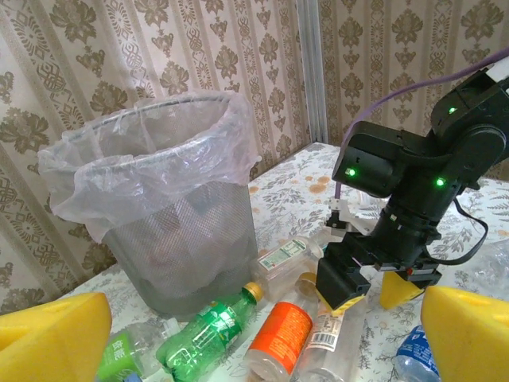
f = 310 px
(1) Listing them left to right as the camera sees them, which should I name first, the orange NFC bottle near column 274, row 350 or the green bottle near column 189, row 353?
Solution: the green bottle
(2) Suppose the orange NFC bottle near column 274, row 350 slid a tiny bit right within the picture. Would its on-screen distance from the green bottle near column 189, row 353 grow?
Solution: yes
